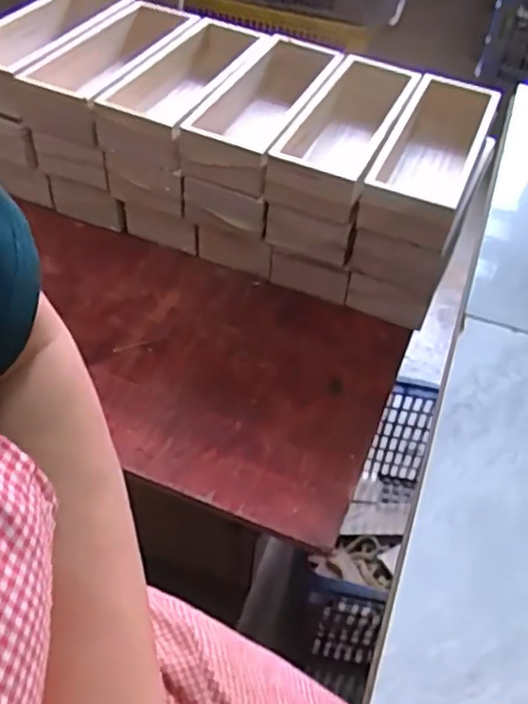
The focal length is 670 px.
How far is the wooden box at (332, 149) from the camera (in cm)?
82.7
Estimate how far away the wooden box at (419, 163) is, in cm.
81.3
